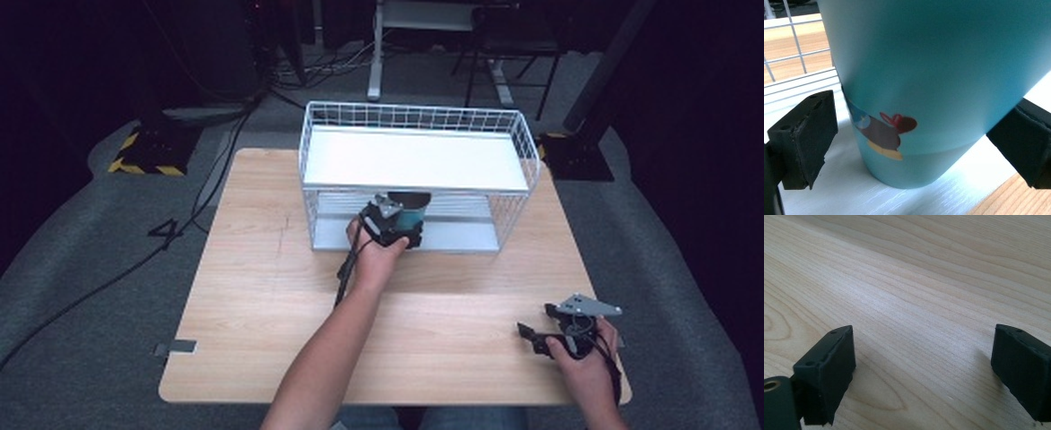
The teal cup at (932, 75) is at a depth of 5 cm.
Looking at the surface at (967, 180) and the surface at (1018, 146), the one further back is the surface at (967, 180).
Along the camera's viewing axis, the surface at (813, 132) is 8 cm out.
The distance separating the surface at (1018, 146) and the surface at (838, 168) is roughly 10 cm.
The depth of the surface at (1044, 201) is 13 cm.
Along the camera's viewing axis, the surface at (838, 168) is 12 cm out.
